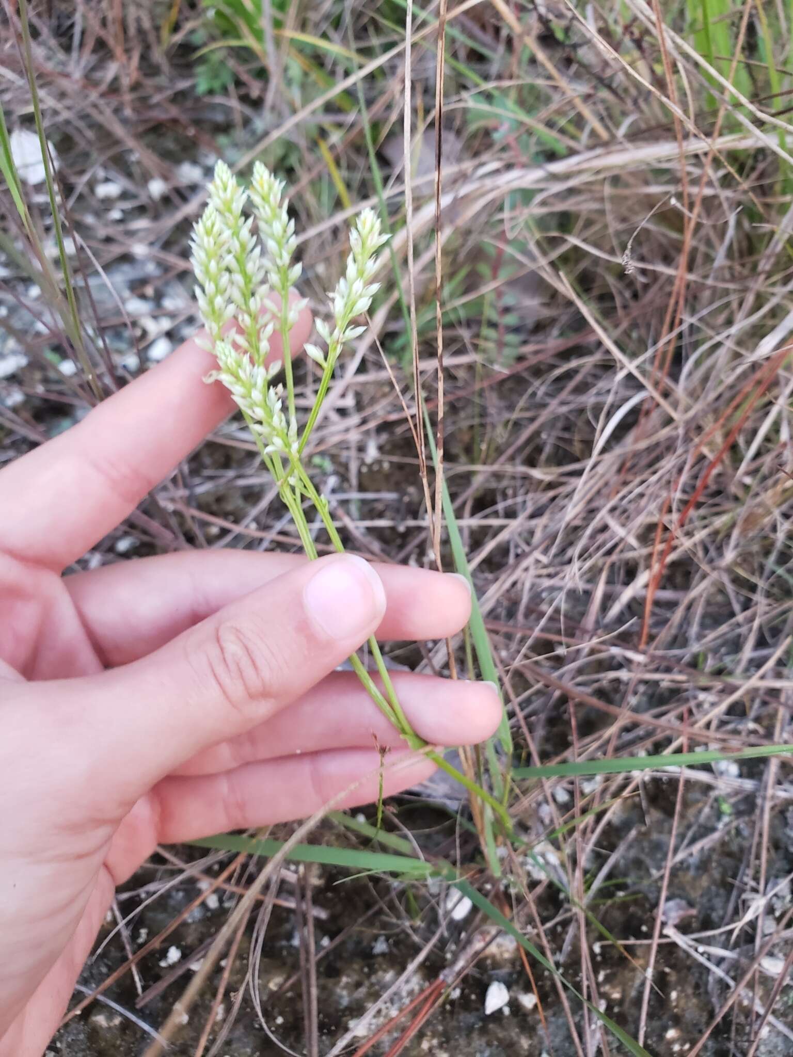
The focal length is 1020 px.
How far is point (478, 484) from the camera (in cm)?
29.8
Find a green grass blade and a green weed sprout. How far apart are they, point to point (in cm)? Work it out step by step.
Green grass blade: pixel (323, 855), depth ≈ 22.4 cm
Green weed sprout: pixel (249, 373), depth ≈ 18.7 cm
Difference across the image ≈ 10.1 cm
Depth difference = 22.4 − 18.7 = 3.7 cm
Total distance = √(difference across the image² + depth difference²) = √(10.1² + 3.7²) = 10.8 cm
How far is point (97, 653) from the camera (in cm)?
26.3
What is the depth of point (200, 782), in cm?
26.4
